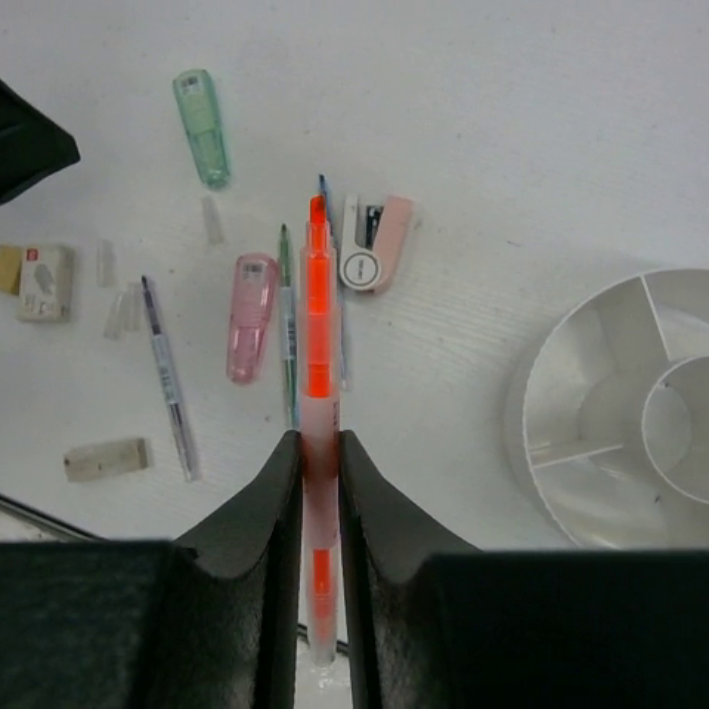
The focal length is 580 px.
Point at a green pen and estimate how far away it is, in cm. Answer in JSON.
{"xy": [194, 92], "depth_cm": 39.9}
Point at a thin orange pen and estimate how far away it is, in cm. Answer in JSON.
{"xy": [319, 281], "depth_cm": 13.1}
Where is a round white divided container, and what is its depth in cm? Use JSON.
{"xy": [687, 333], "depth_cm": 31.6}
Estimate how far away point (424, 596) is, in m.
0.042
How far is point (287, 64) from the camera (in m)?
0.406
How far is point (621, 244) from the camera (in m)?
0.361
